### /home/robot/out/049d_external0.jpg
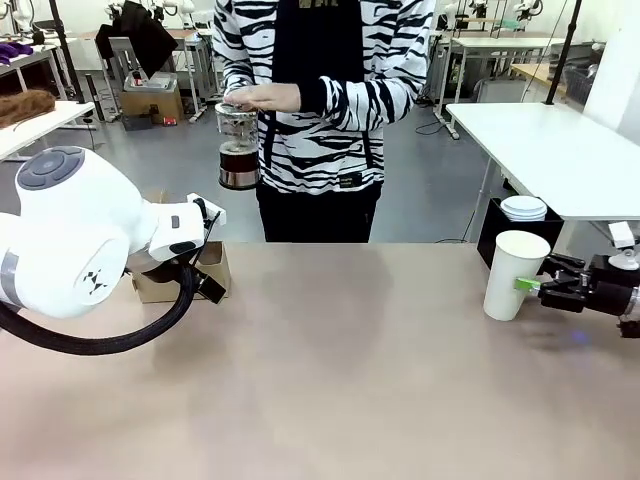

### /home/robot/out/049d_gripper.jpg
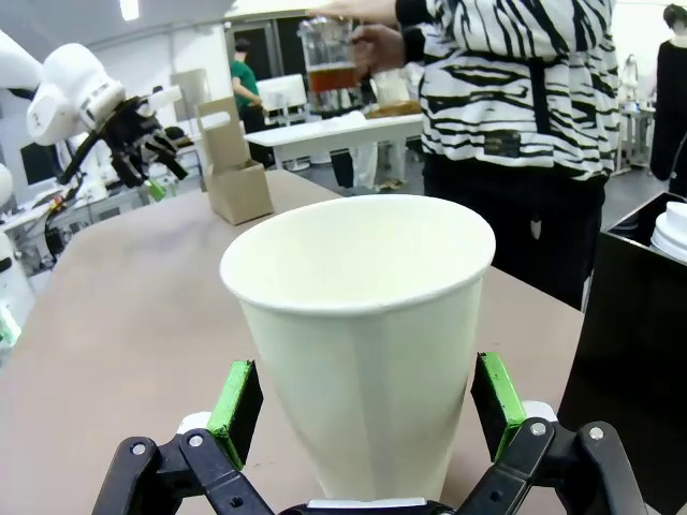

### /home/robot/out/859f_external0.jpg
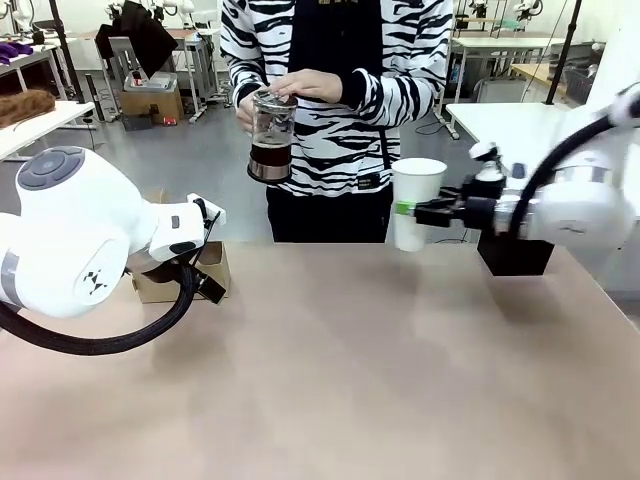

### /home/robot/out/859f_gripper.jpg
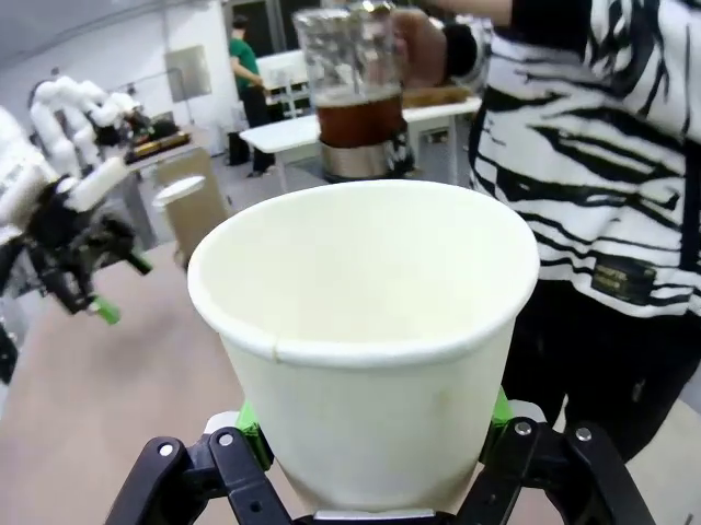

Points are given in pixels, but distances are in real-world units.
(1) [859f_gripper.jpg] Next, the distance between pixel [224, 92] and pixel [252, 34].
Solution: 1.012 m.
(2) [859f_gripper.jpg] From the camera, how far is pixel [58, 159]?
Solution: 1.551 m.
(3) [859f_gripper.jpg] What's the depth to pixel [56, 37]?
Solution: 3.545 m.
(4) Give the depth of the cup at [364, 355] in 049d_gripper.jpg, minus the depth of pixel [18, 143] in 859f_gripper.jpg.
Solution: -0.233 m.
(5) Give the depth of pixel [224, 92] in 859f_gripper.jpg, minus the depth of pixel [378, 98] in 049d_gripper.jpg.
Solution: 2.008 m.
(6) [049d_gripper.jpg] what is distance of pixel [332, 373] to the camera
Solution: 0.103 m.
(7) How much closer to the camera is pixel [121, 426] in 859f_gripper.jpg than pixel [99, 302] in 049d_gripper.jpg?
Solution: 0.097 m.
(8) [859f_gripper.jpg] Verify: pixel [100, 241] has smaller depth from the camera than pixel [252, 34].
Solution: Yes.
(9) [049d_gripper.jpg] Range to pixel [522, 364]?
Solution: 0.276 m.
